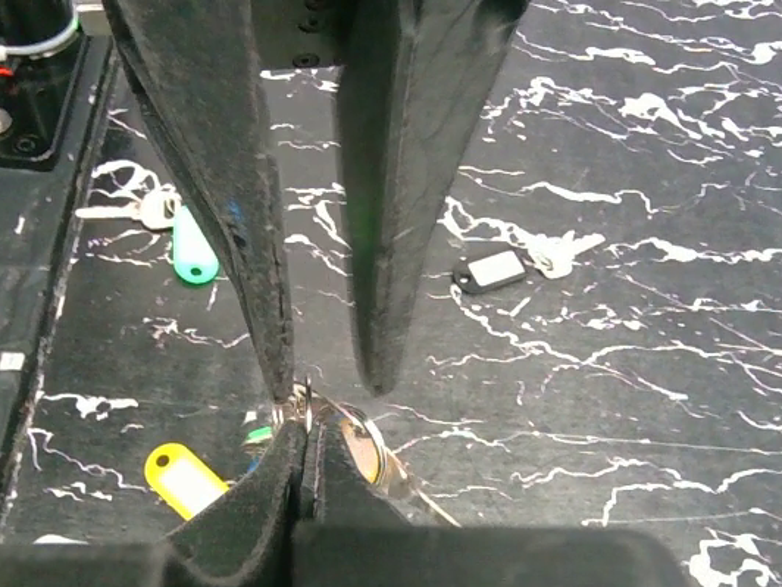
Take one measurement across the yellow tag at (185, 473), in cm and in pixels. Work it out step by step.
True span: about 2.1 cm
Opposite edges: (163, 496), (199, 460)
Apparent span = sqrt((199 - 163)^2 + (496 - 460)^2) = 51 px
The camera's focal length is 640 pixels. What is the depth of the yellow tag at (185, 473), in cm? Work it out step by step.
Distance = focal length * true span / apparent span = 640 * 2.1 / 51 = 26.4 cm
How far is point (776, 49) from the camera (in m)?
0.500
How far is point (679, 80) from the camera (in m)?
0.463
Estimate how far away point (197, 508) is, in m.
0.271
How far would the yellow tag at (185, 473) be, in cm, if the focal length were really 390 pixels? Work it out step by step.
Distance = focal length * true span / apparent span = 390 * 2.1 / 51 = 16.1 cm
